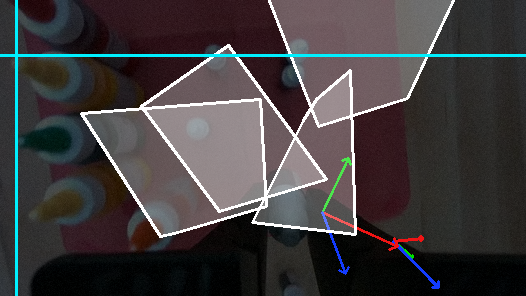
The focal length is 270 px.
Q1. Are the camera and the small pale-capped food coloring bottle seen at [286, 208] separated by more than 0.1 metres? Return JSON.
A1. {"answer": false}

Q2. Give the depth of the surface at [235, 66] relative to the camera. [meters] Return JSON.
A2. {"answer_m": 0.247}

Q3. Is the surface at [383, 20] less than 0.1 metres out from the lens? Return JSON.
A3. {"answer": false}

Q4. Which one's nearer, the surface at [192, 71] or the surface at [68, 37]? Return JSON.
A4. {"answer": "surface at [68, 37]"}

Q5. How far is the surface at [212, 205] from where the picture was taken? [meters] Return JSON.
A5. {"answer_m": 0.254}

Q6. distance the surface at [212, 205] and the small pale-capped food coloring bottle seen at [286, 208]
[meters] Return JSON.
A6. {"answer_m": 0.185}

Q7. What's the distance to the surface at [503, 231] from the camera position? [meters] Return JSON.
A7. {"answer_m": 0.291}

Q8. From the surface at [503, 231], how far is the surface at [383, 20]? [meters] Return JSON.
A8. {"answer_m": 0.265}

